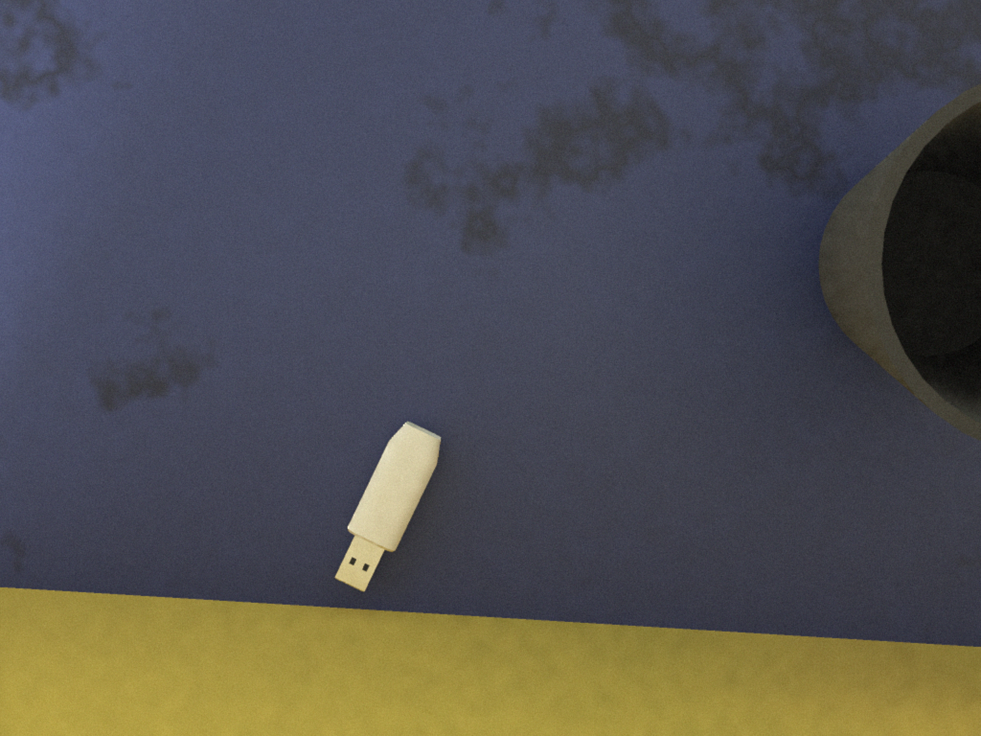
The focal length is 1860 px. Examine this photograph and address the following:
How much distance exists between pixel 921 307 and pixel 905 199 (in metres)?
0.03

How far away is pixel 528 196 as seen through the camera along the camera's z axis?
45.9 centimetres

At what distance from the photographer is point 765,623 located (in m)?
0.46

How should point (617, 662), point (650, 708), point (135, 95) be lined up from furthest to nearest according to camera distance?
1. point (135, 95)
2. point (617, 662)
3. point (650, 708)

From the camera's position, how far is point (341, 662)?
40.1 centimetres

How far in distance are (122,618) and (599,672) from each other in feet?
0.37

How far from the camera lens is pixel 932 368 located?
43.6 cm

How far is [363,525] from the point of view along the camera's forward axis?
451 mm

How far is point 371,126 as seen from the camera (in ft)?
1.50

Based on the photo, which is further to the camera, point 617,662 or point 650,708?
point 617,662

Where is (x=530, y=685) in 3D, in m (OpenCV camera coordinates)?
(0.008, 0.067, 0.390)

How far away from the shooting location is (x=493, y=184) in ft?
1.50

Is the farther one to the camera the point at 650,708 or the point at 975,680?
the point at 975,680

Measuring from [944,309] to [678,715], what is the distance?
0.459 feet

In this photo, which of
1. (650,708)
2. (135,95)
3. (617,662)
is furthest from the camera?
(135,95)

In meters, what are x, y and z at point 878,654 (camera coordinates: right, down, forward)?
(0.094, 0.069, 0.448)

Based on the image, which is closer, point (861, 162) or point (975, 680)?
point (975, 680)

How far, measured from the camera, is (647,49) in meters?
0.46

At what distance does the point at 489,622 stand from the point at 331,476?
0.174ft

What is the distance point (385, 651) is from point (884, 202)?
0.15 metres

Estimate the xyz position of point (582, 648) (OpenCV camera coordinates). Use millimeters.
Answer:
(22, 65, 433)

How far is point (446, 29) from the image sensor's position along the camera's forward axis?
0.46 m

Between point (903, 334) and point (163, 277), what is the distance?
0.18 meters
